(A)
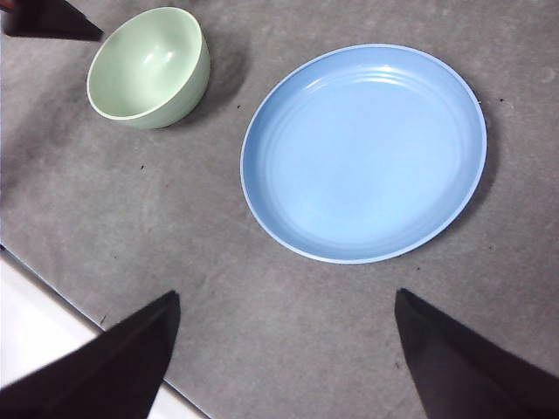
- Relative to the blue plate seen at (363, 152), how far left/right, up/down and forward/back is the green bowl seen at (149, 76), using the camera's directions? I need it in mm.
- left by 227 millimeters; up by 105 millimeters; forward by 115 millimeters
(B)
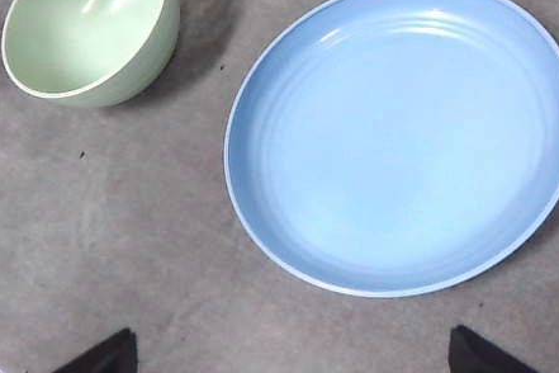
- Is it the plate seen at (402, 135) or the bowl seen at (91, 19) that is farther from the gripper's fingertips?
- the bowl
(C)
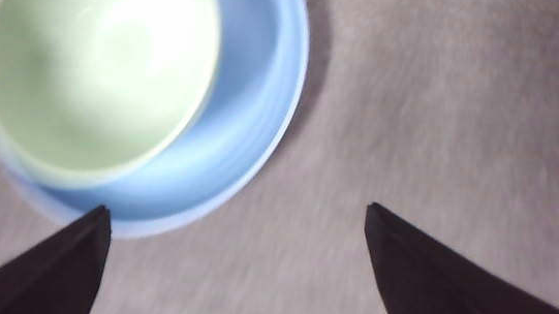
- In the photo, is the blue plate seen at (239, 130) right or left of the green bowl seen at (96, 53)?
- right
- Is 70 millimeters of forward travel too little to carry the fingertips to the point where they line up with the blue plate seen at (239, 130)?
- yes
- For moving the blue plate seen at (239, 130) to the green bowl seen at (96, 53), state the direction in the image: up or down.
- up
